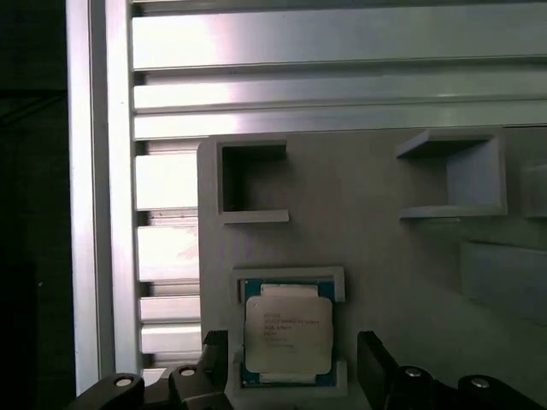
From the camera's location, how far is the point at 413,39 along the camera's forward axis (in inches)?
7.54

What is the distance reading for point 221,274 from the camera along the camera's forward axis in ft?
0.600

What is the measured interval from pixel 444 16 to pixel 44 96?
1.034 m

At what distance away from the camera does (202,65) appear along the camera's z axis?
19.2cm

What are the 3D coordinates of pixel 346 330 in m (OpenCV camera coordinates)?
(0.040, 0.065, 0.181)

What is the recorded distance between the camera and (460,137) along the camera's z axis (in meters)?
0.146

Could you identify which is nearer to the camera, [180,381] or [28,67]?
[180,381]

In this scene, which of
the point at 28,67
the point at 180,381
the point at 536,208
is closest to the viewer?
the point at 180,381

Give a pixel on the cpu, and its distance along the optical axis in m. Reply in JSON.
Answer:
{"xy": [288, 328], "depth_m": 0.166}

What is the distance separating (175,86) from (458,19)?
166 mm

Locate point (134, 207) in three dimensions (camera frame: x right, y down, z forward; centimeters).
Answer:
(-7.8, -0.1, 19.2)

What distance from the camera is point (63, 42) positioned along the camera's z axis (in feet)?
3.452

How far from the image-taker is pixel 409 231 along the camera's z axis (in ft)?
0.600

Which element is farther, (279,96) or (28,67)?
(28,67)

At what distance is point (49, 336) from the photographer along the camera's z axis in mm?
1023

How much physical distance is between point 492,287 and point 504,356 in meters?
0.052

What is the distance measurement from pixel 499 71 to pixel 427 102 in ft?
0.149

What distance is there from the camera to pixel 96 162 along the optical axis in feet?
0.631
